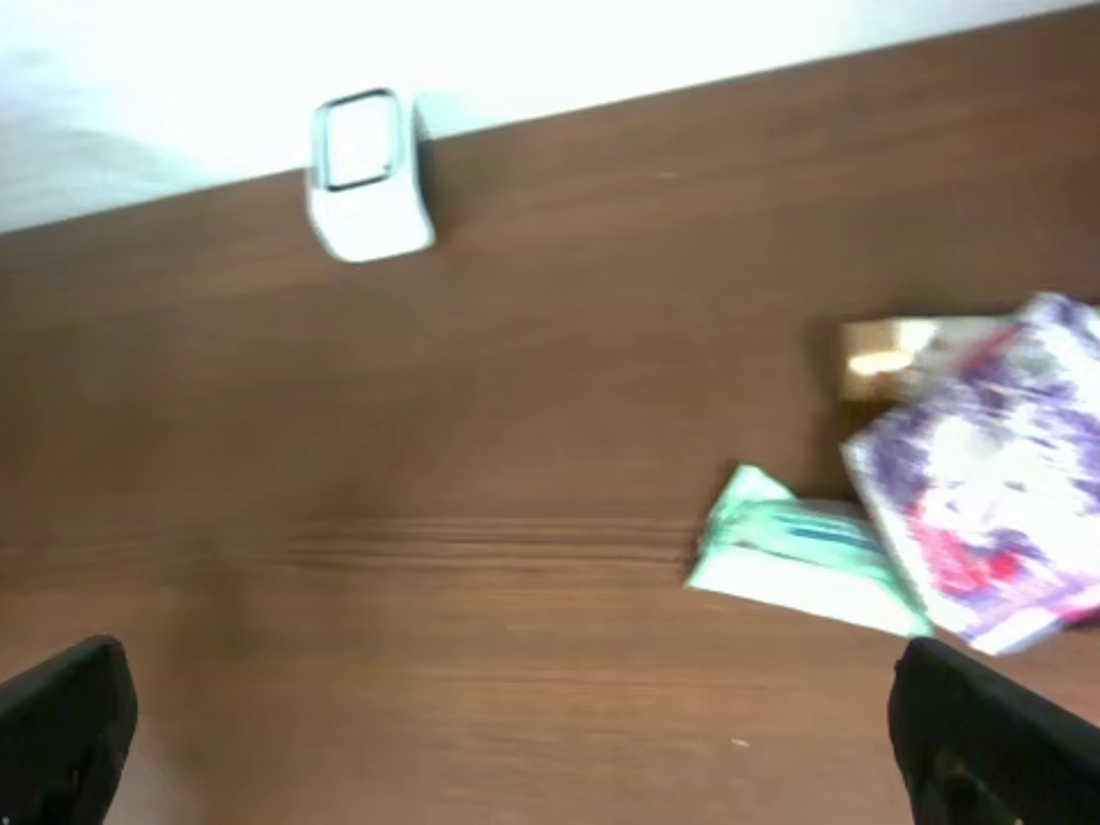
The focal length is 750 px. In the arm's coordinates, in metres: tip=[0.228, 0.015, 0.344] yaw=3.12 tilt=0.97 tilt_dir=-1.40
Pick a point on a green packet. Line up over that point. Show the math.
Green packet: at (794, 553)
Going straight down, the gripper lands at: (687, 796)
Gap right in the picture: about 0.072 m
Gap up in the picture: about 0.114 m
Picture right, in the arm's axes = (cos(yaw), sin(yaw)) = (cos(3.12), sin(3.12)) = (-1.000, 0.022)
Picture up, in the arm's axes = (-sin(yaw), cos(yaw)) = (-0.022, -1.000)
Move = gap right * picture right + gap up * picture up = 0.072 * (-1.000, 0.022) + 0.114 * (-0.022, -1.000) = (-0.075, -0.112) m
Goal = tip + move = (0.228, 0.015) + (-0.075, -0.112) = (0.153, -0.097) m
Distance to move = sqrt((-0.075)^2 + (-0.112)^2) = 0.135 m
Already lined up (within 0.02 m)? 0.135 >= 0.02, so no
